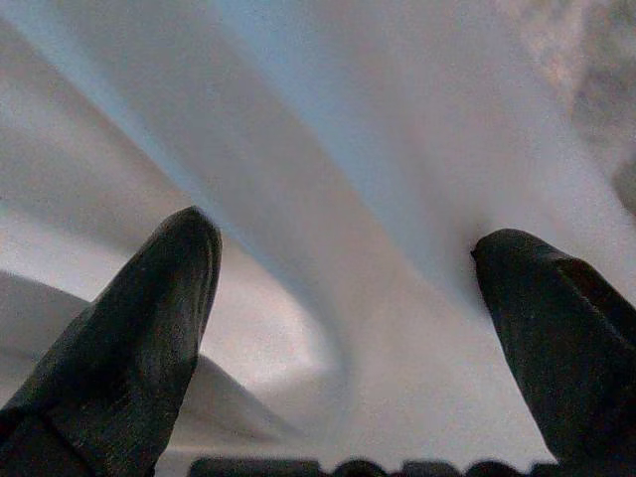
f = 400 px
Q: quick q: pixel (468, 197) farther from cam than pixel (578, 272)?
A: Yes.
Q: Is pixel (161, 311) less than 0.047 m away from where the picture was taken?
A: No.
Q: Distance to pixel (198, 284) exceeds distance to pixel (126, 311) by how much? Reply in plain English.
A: Compared with pixel (126, 311), pixel (198, 284) is farther from the lens by 0.023 m.
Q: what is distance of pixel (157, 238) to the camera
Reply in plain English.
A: Along the camera's viewing axis, pixel (157, 238) is 0.081 m out.
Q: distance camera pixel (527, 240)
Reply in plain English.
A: The depth of pixel (527, 240) is 0.087 m.
